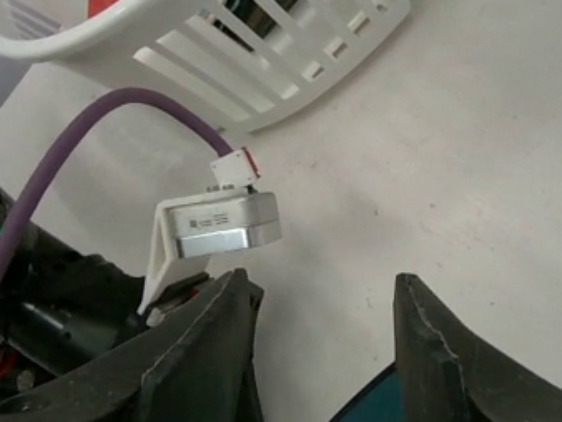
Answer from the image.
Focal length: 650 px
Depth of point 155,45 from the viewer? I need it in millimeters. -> 367 mm
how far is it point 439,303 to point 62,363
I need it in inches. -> 10.0 in
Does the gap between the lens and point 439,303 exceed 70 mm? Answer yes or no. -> Yes
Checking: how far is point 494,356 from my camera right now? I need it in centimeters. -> 9.2 cm
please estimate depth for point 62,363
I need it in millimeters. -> 325 mm
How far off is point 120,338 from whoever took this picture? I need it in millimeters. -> 317 mm
